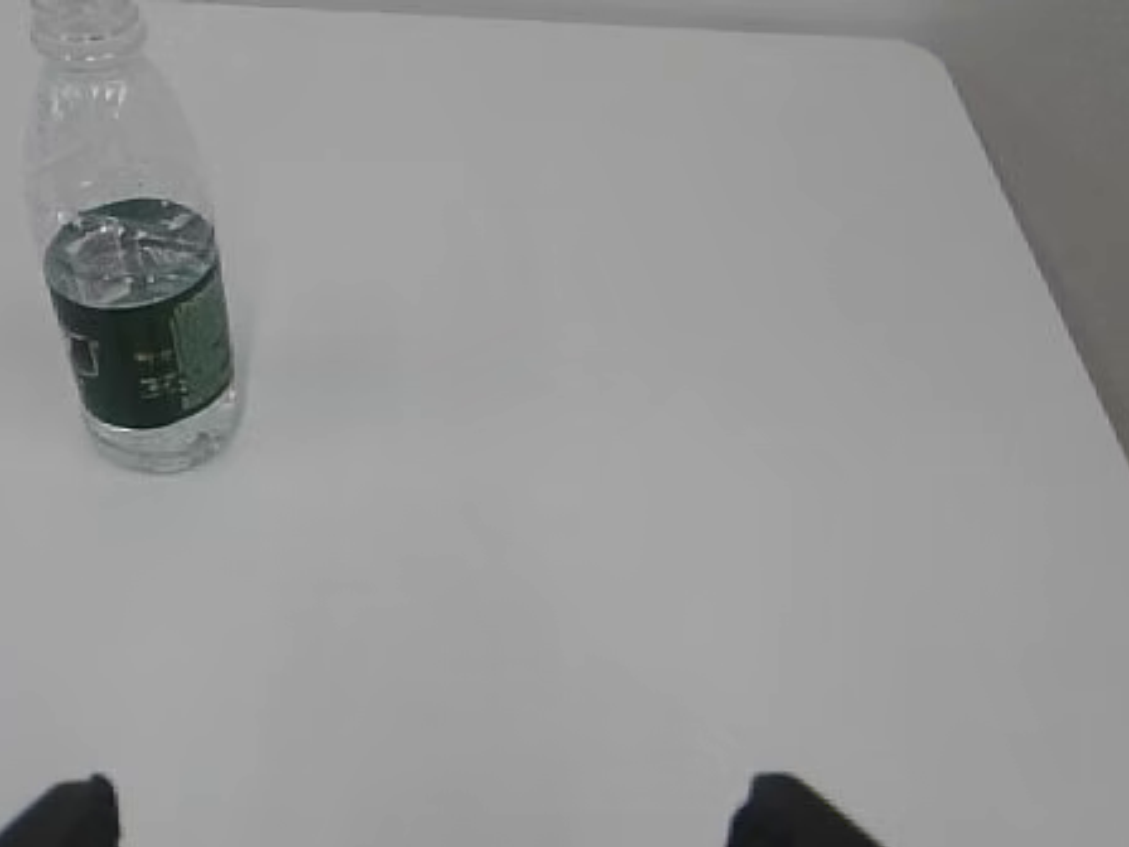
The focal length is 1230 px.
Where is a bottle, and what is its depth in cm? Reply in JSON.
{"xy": [122, 215], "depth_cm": 38.4}
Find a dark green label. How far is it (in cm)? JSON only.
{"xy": [154, 364], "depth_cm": 41.0}
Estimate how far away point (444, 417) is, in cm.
47.6
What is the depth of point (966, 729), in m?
0.40
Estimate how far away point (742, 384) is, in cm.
49.8
